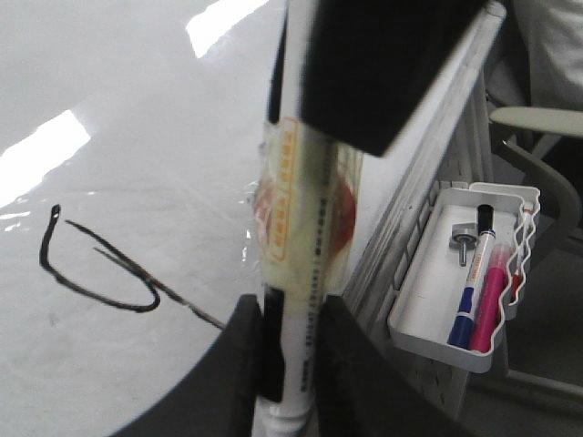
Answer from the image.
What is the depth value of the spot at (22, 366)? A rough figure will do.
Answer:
It's roughly 17 cm from the lens.
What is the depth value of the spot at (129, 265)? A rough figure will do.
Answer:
It's roughly 20 cm from the lens.
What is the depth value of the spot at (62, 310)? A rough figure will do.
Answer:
It's roughly 18 cm from the lens.
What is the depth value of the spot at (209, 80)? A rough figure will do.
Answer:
It's roughly 28 cm from the lens.
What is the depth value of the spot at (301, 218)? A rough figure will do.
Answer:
It's roughly 10 cm from the lens.
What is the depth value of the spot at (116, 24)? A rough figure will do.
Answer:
It's roughly 27 cm from the lens.
